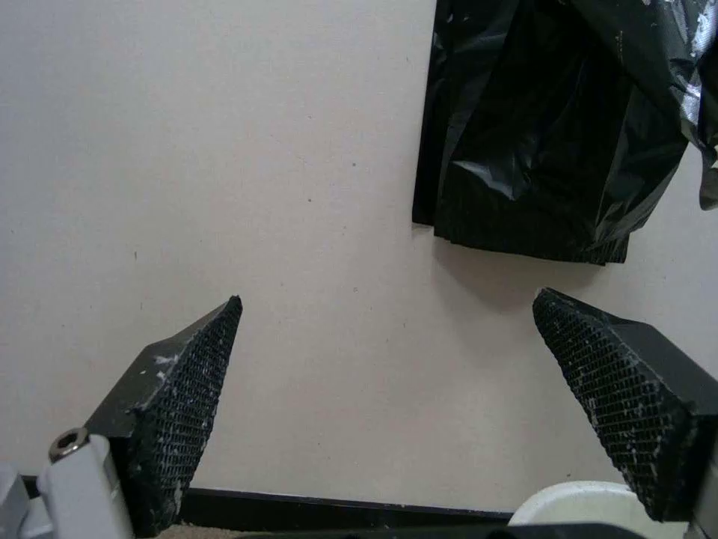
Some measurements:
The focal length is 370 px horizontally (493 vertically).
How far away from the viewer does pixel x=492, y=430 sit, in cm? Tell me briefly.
The camera is separated from pixel x=492, y=430 by 57.5 centimeters.

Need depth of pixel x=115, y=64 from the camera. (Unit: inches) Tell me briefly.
The depth of pixel x=115, y=64 is 19.8 inches.

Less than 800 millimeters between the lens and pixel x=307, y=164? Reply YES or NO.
YES.

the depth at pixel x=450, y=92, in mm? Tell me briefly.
In camera coordinates, pixel x=450, y=92 has a depth of 484 millimeters.

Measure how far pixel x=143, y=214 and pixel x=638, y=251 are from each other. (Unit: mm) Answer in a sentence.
The real-world distance between pixel x=143, y=214 and pixel x=638, y=251 is approximately 724 millimeters.

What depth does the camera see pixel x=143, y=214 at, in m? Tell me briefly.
Pixel x=143, y=214 lies at roughly 0.537 meters from the camera.

